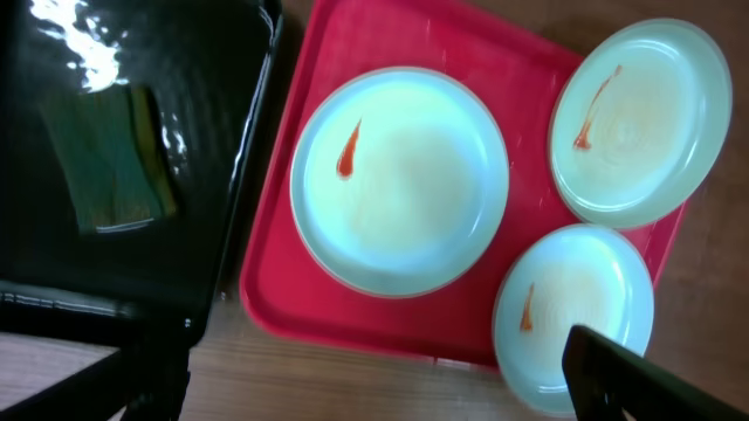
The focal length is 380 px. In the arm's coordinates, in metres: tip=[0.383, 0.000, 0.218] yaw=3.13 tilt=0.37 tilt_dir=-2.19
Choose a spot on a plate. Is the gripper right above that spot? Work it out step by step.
Plate: pixel (399, 200)
Spot straight below the gripper: (316, 212)
Offset right in the image ≈ 0.071 m
Offset up in the image ≈ 0.008 m
Image right, in the arm's axes = (cos(yaw), sin(yaw)) = (cos(3.13), sin(3.13)) = (-1.000, 0.012)
Image up, in the arm's axes = (-sin(yaw), cos(yaw)) = (-0.012, -1.000)
Move = offset right * image right + offset up * image up = 0.071 * (-1.000, 0.012) + 0.008 * (-0.012, -1.000) = (-0.071, -0.007) m
Goal = tip + move = (0.383, 0.000) + (-0.071, -0.007) = (0.312, -0.007) m
Distance to move = sqrt((-0.071)^2 + (-0.007)^2) = 0.071 m
Lined up (within 0.02 m)? 0.071 >= 0.02, so no
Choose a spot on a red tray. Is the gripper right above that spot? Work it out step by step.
Red tray: pixel (368, 34)
Spot straight below the gripper: (316, 212)
Offset right in the image ≈ 0.042 m
Offset up in the image ≈ 0.142 m
Image right, in the arm's axes = (cos(yaw), sin(yaw)) = (cos(3.13), sin(3.13)) = (-1.000, 0.012)
Image up, in the arm's axes = (-sin(yaw), cos(yaw)) = (-0.012, -1.000)
Move = offset right * image right + offset up * image up = 0.042 * (-1.000, 0.012) + 0.142 * (-0.012, -1.000) = (-0.044, -0.141) m
Goal = tip + move = (0.383, 0.000) + (-0.044, -0.141) = (0.339, -0.141) m
Distance to move = sqrt((-0.044)^2 + (-0.141)^2) = 0.148 m
Lined up (within 0.02 m)? 0.148 >= 0.02, so no
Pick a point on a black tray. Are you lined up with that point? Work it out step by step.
Black tray: pixel (189, 47)
Spot straight below the gripper: (316, 212)
Offset right in the image ≈ -0.089 m
Offset up in the image ≈ 0.123 m
Image right, in the arm's axes = (cos(yaw), sin(yaw)) = (cos(3.13), sin(3.13)) = (-1.000, 0.012)
Image up, in the arm's axes = (-sin(yaw), cos(yaw)) = (-0.012, -1.000)
Move = offset right * image right + offset up * image up = -0.089 * (-1.000, 0.012) + 0.123 * (-0.012, -1.000) = (0.088, -0.124) m
Goal = tip + move = (0.383, 0.000) + (0.088, -0.124) = (0.471, -0.124) m
Distance to move = sqrt(0.088^2 + (-0.124)^2) = 0.152 m
Lined up (within 0.02 m)? 0.152 >= 0.02, so no
